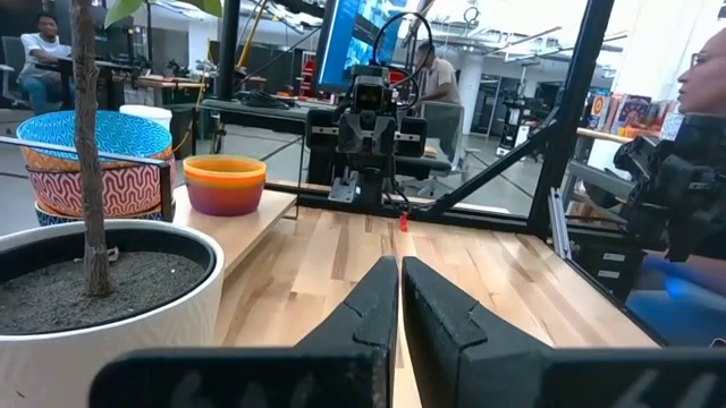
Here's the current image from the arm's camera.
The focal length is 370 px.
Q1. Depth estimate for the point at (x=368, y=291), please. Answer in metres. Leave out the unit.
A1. 0.080

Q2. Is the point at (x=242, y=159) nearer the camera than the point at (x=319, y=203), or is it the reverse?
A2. point at (x=242, y=159)

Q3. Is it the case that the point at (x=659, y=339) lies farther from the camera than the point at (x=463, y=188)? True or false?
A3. False

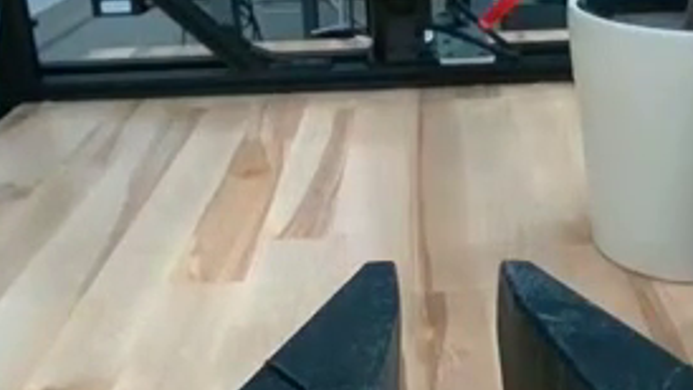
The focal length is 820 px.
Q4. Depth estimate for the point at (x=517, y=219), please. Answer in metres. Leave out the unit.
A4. 0.508

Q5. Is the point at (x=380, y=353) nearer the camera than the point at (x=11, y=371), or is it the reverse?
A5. point at (x=380, y=353)

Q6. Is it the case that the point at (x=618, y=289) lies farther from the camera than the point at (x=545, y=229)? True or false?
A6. False

